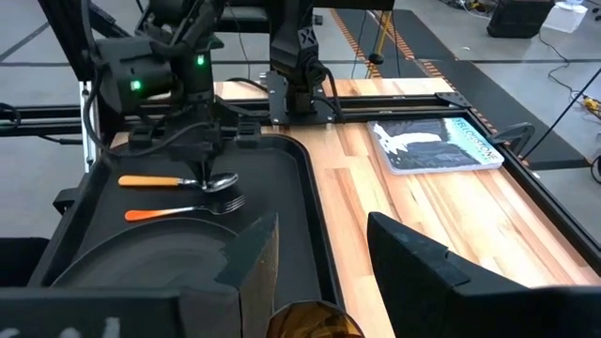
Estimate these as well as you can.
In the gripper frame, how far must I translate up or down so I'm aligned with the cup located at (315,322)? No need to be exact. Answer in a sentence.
The end-effector-frame vertical offset from the gripper line to the cup located at (315,322) comes out to 17 centimeters down.
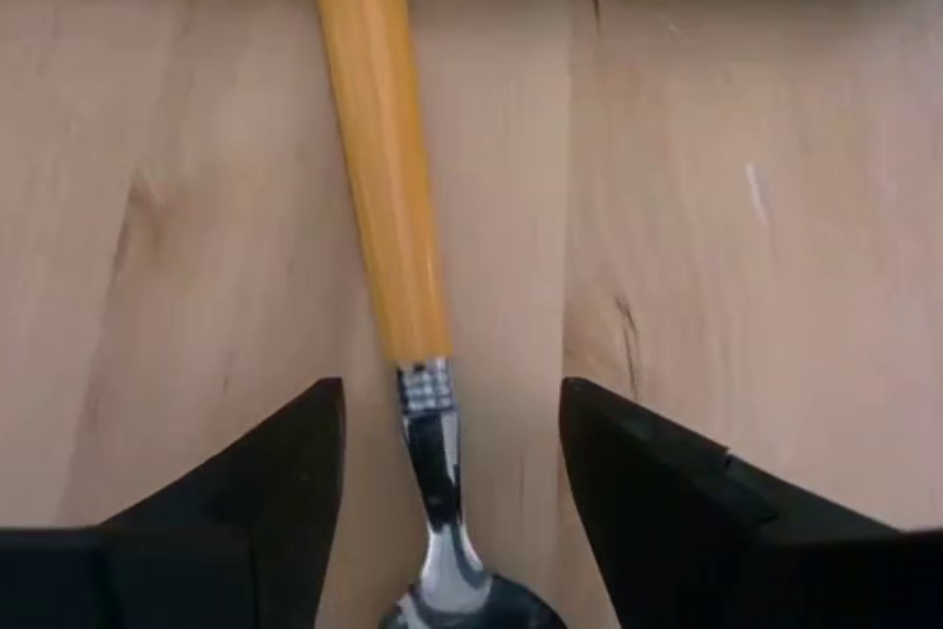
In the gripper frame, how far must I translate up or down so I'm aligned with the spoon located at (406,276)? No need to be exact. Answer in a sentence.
The end-effector-frame vertical offset from the gripper line to the spoon located at (406,276) comes out to 2 centimeters up.
